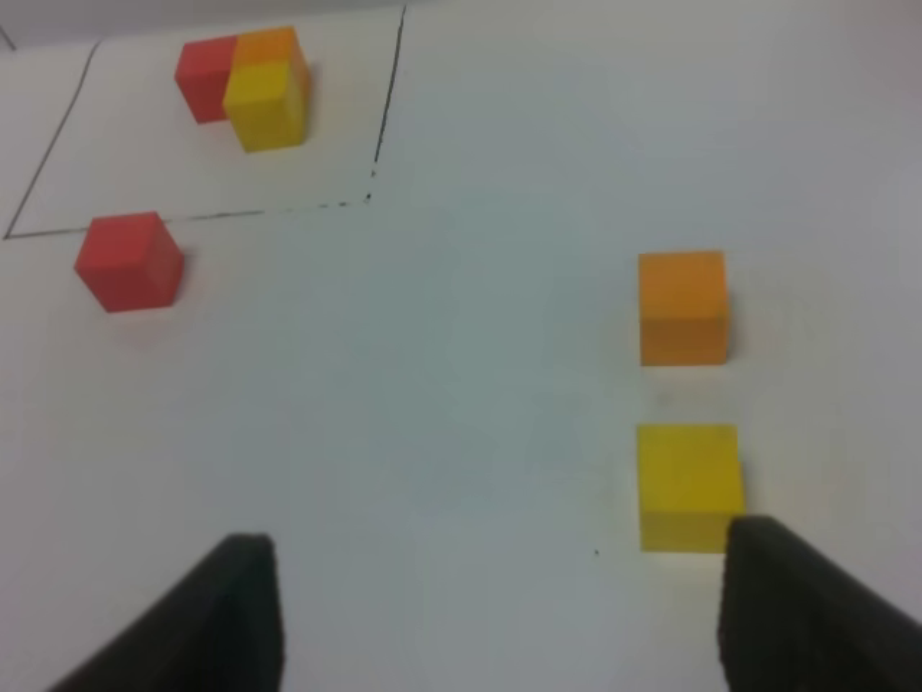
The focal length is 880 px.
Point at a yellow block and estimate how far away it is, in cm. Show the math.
Location: (689, 485)
Opposite edges: (691, 424), (691, 552)
Span in pixels = 552 - 424 = 128 px
Actual span ~ 5.4 cm
Distance from the camera = focal length * actual span / span in pixels = 880 * 5.4 / 128 = 37.1 cm
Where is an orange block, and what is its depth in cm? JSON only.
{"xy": [683, 307], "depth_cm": 40.8}
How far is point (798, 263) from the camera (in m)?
0.47
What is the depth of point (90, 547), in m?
0.42
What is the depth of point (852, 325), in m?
0.44
